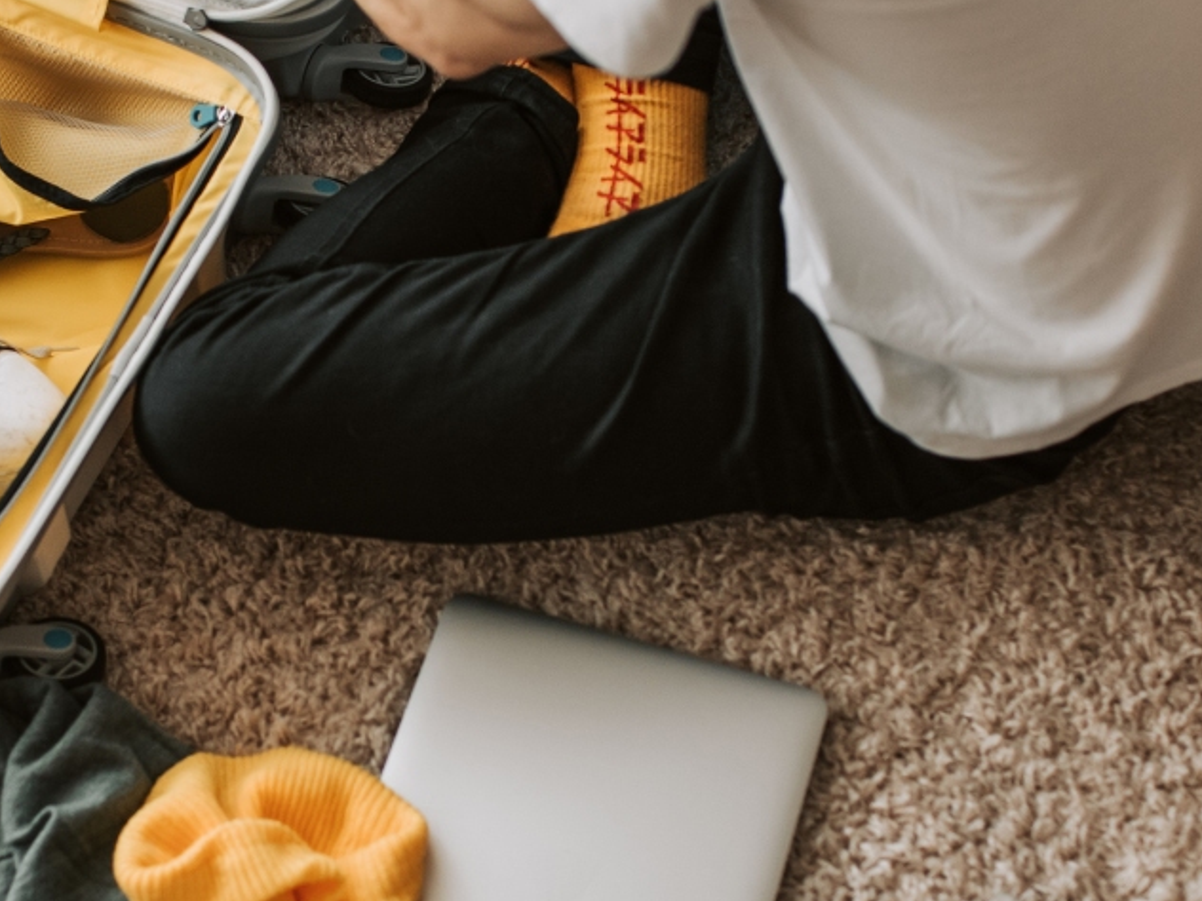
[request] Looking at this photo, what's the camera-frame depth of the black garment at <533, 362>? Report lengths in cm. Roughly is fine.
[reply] Around 104cm
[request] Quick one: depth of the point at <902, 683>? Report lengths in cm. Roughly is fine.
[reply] Around 113cm
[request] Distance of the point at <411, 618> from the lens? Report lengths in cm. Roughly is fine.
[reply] Around 116cm
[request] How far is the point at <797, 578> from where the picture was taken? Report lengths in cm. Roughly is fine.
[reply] Around 116cm
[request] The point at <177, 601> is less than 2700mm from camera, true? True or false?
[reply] True
